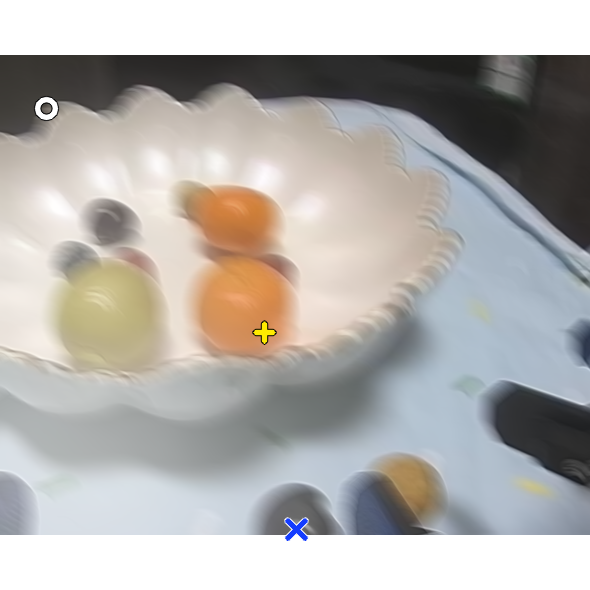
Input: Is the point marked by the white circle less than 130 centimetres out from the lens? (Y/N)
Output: Y.
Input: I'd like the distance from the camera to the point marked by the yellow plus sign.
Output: About 22.4 centimetres.
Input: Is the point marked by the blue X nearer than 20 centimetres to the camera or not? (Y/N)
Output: Y.
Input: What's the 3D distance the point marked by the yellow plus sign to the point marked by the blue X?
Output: About 9.1 centimetres.
